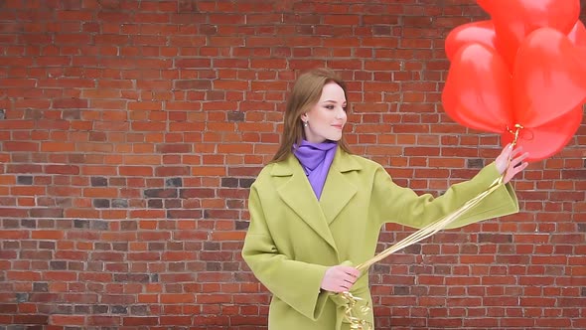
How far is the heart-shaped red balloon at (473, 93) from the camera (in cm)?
211.5
